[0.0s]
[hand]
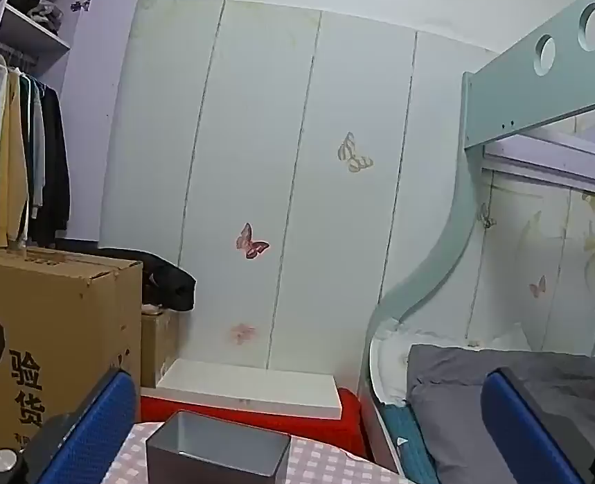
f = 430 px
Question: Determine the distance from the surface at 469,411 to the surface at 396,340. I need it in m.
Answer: Straight line: 0.49m.

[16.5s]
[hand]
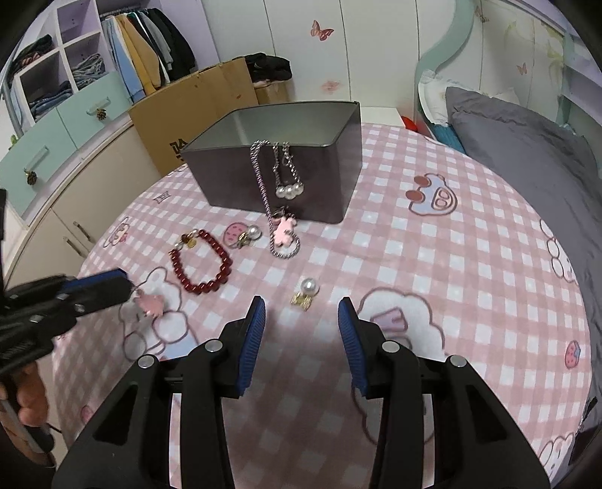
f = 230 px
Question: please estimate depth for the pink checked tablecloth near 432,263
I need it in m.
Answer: Its depth is about 0.14m.

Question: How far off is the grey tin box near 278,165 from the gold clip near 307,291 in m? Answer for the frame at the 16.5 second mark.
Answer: roughly 0.09m

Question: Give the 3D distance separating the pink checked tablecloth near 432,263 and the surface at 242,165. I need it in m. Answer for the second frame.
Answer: Around 0.15m, point to point.

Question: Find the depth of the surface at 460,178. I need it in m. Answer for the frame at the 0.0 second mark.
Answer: That's 1.58m.

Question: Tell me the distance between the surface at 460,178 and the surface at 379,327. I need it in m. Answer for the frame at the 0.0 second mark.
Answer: It comes to 0.66m.

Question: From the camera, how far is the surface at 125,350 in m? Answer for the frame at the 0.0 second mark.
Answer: I'd estimate 1.10m.

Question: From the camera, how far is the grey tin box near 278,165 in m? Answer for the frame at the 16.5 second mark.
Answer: 0.15m from the camera.

